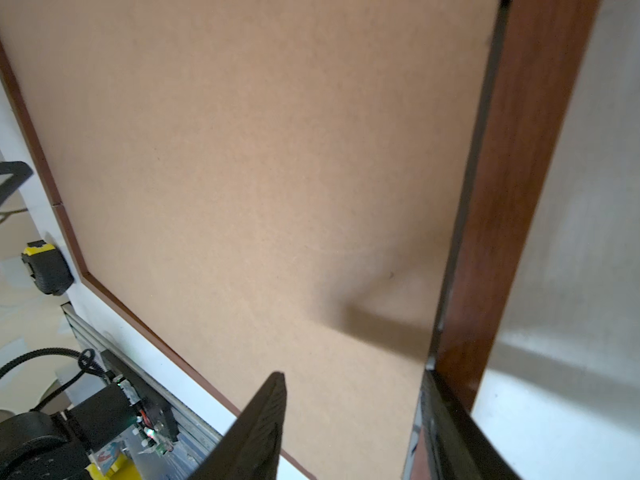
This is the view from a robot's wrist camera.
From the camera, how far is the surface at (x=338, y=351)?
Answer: 5.1 in
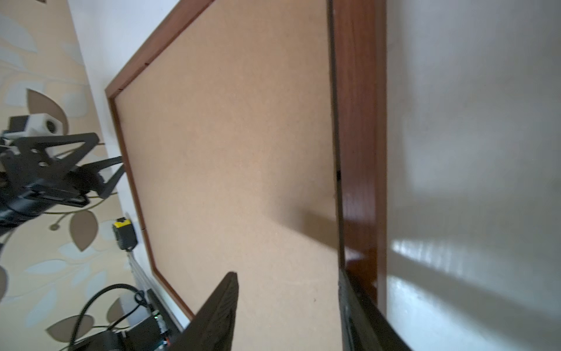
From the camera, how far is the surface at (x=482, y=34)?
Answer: 2.4 in
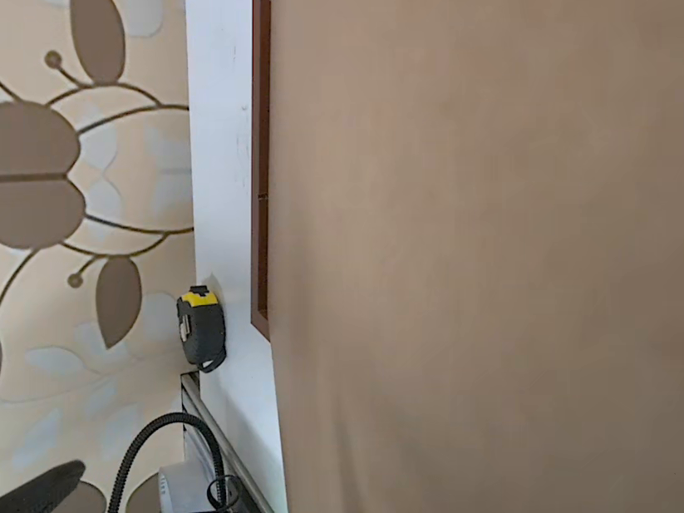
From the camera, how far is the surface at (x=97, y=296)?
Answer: 25.9 in
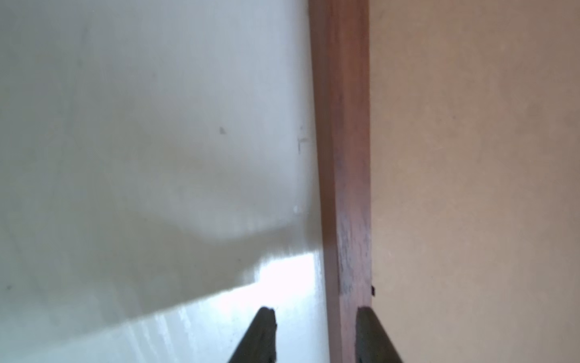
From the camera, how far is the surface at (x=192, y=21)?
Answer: 3.3 in
